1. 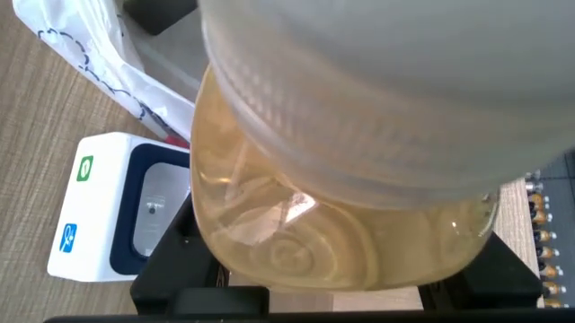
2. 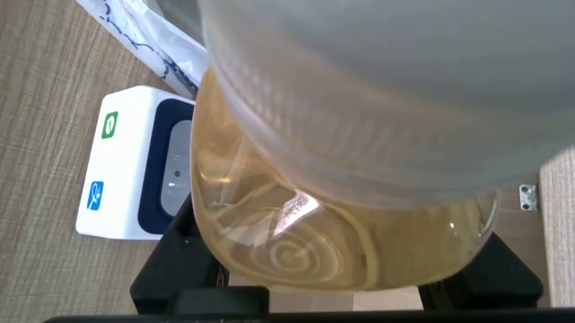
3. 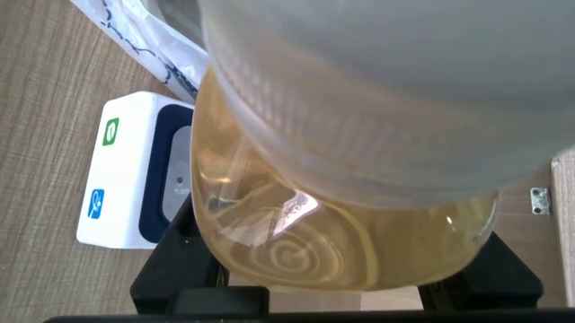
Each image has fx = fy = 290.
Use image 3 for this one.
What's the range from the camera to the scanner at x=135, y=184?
17.2 centimetres
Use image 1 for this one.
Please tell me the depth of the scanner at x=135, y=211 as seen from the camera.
19.6 centimetres
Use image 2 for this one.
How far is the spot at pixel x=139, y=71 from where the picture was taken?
23.5 centimetres
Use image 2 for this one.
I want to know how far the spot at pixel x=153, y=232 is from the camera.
18.1 centimetres
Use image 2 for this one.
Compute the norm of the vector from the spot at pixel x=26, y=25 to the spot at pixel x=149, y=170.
12.2 centimetres
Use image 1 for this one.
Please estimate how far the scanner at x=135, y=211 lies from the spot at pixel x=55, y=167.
7.3 centimetres
